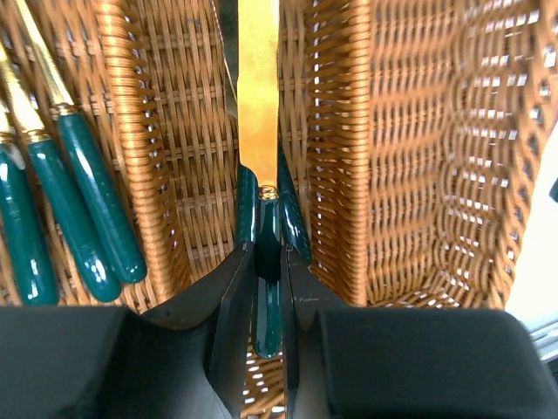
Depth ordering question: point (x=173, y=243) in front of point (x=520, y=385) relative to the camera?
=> no
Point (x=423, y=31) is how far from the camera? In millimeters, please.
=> 187 mm
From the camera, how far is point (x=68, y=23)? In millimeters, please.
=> 139 mm
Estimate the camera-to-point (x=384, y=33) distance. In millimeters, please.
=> 181 mm
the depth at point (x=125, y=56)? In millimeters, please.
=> 106 mm
